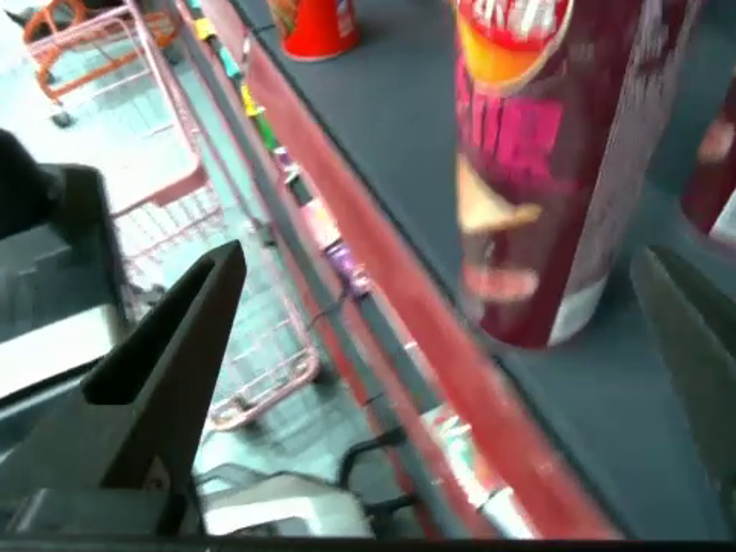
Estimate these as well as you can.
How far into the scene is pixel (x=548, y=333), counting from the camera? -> Pixel (x=548, y=333) sits about 216 mm away.
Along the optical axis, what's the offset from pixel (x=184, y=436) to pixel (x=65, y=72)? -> Looks like 2212 mm.
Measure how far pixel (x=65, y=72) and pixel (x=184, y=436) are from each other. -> About 2745 mm, straight-line.
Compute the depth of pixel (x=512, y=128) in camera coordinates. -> Close to 133 mm.
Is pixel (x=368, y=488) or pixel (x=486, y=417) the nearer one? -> Pixel (x=486, y=417) is closer to the camera.
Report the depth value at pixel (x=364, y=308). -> Approximately 753 mm.
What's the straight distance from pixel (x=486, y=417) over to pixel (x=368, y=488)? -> 931 mm or so.
